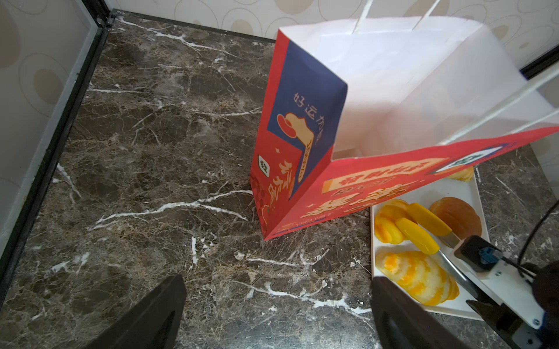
If this photo were printed mirror-reversed across a two-page spread, which page would the round bun be on, right or left? Return JSON.
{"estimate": "left"}
In standard image coordinates, is the x value of the round bun less than half the image width? Return JSON.
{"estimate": "no"}
Could the gripper sweep through the whole left half of the photo and hit the oval roll? Return JSON.
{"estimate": "no"}
